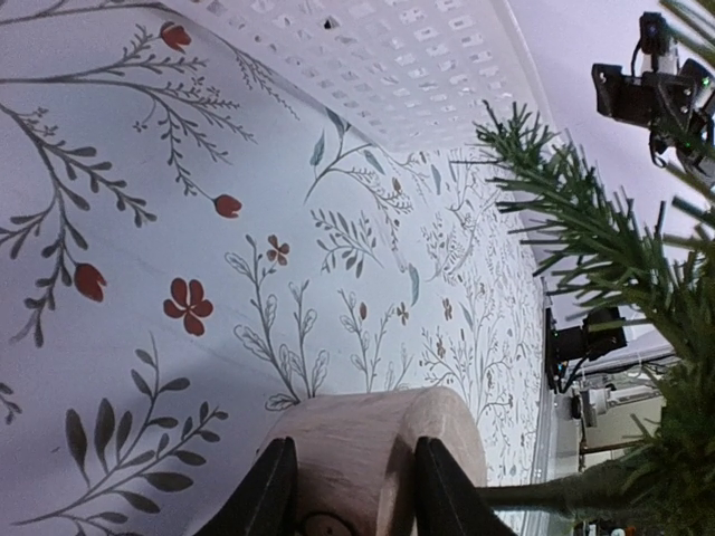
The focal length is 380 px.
Operator: Is the spot at (x=591, y=514) farther from the camera than the spot at (x=203, y=134), or is it the other way around?
Robot: the spot at (x=203, y=134)
Operator: For this image, determine the depth of the spot at (x=429, y=236). [centimeters]
Robot: 27.3 centimetres
Operator: Is the spot at (x=558, y=498) or the spot at (x=253, y=289) the nearer one?
Robot: the spot at (x=558, y=498)
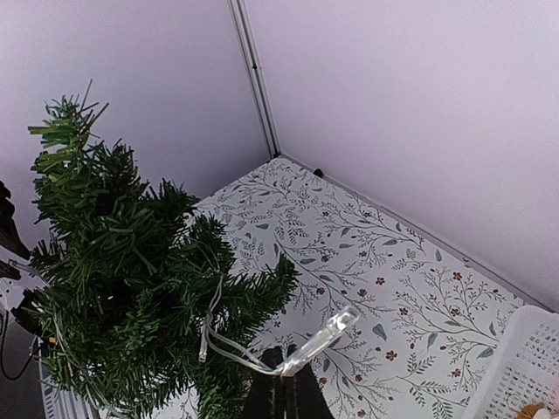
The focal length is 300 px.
Operator: Is the spot at (x=431, y=275) farther from the camera than the spot at (x=266, y=381), or is it the other way around?
Robot: the spot at (x=431, y=275)
Operator: For this image, determine the depth of the spot at (x=369, y=340). [centimeters]
Robot: 42.1 centimetres
Operator: Is the spot at (x=407, y=168) or the spot at (x=412, y=364) the nearer one?
Robot: the spot at (x=412, y=364)
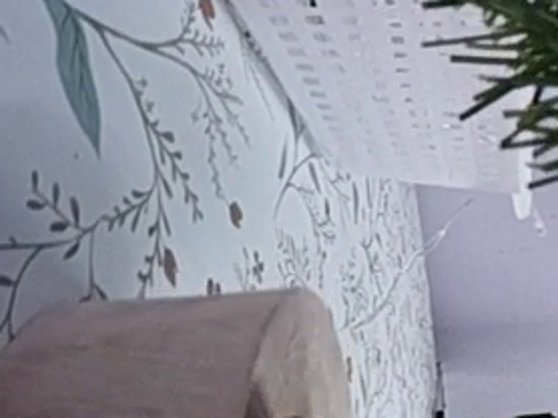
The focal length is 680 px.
Operator: Is the spot at (x=350, y=19) farther from the camera than the spot at (x=123, y=67), or is it the other way around?
Robot: the spot at (x=350, y=19)
Operator: For this image, determine the depth of the spot at (x=219, y=131). [centimeters]
Robot: 23.2 centimetres
Operator: Is the spot at (x=294, y=53) or the spot at (x=77, y=1) the nearer one?
Robot: the spot at (x=77, y=1)
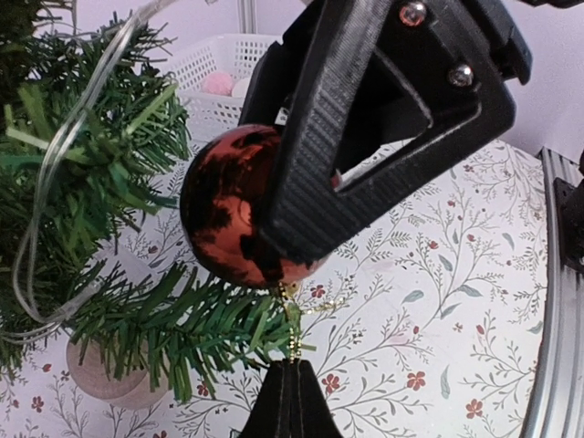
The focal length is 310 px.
Operator: Is the spot at (x=538, y=77) farther from the camera than the spot at (x=410, y=24), or is it the other way around?
Robot: the spot at (x=538, y=77)
Operator: For this image, determine the depth of the spot at (x=513, y=386). [centimeters]
Robot: 20.6 centimetres
Operator: Is the spot at (x=264, y=157) or the spot at (x=243, y=329) the nearer one?
Robot: the spot at (x=264, y=157)
